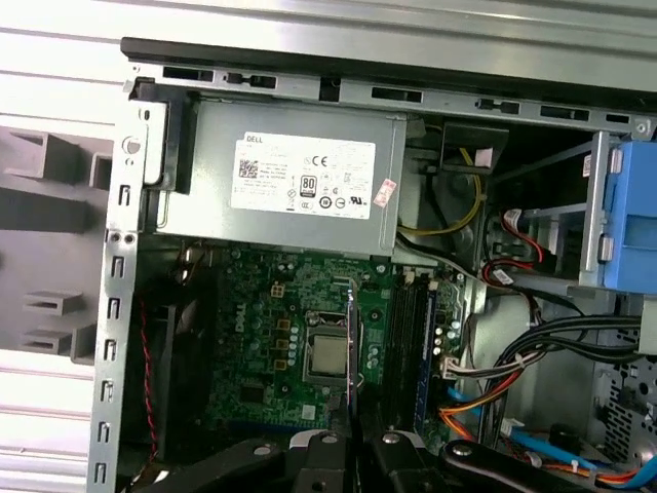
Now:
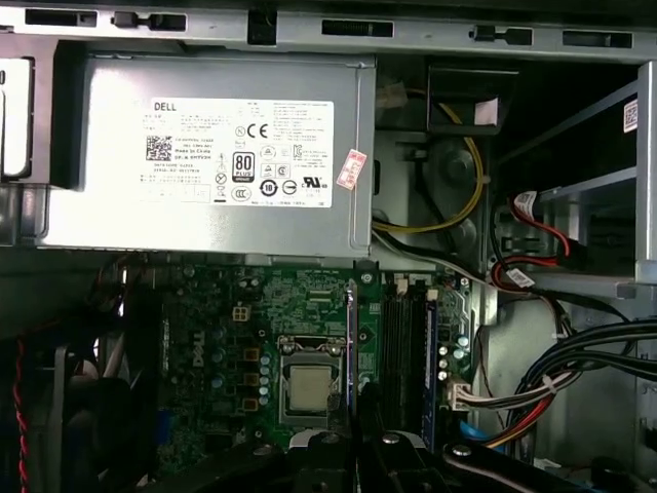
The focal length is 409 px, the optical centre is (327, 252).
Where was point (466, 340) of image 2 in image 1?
[458, 324]
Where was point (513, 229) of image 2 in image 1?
[503, 236]
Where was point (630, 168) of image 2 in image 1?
[583, 204]
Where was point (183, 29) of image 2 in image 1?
[273, 87]
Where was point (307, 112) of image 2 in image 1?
[356, 150]
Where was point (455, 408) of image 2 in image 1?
[445, 377]
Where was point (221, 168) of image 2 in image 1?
[292, 186]
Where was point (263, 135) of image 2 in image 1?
[323, 164]
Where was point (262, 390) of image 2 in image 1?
[290, 354]
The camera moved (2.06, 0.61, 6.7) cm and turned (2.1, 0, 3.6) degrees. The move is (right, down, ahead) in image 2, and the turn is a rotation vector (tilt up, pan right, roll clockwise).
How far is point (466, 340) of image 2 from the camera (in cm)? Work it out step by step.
Same point in image 1: (458, 324)
Lens distortion: small
Corrected for the turn = (458, 324) rotated by (-2.1, 0, -3.6) degrees = (464, 331)
Parallax in y = 331 - 340 = -9 px, too small to triangulate
Estimated depth ~ 29.3 cm
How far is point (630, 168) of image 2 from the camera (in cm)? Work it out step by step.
Same point in image 1: (583, 204)
Lens distortion: small
Corrected for the turn = (583, 204) rotated by (-2.1, 0, -3.6) degrees = (579, 203)
Parallax in x = 579 - 630 = -51 px
Pixels from centre = 579 - 327 = 252 px
Depth = (focal length * move right - pixels from centre * move ahead) / parallax = (409 * 2.06 - 252 * 6.7) / (-51) = (842.54 - 1688.4) / (-51) = -845.86 / (-51) = 16.6 cm
